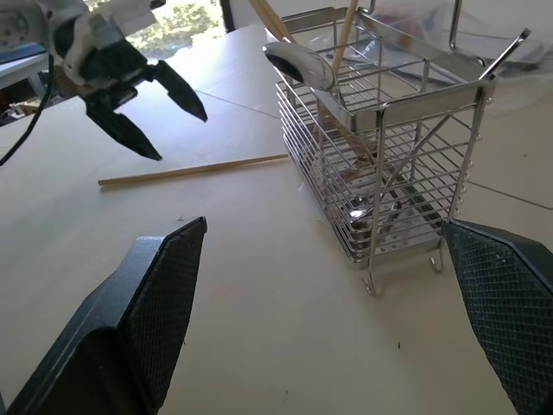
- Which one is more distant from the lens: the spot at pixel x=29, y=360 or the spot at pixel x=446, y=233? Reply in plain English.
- I'd go with the spot at pixel x=29, y=360.
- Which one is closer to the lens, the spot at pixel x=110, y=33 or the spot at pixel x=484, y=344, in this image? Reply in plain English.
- the spot at pixel x=484, y=344
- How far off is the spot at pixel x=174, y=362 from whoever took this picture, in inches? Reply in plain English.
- About 3.1 in from the camera.
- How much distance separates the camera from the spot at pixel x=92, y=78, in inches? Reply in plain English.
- Depth: 12.3 in.
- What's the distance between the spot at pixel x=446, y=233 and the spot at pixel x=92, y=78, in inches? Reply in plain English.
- Estimated: 13.0 in.
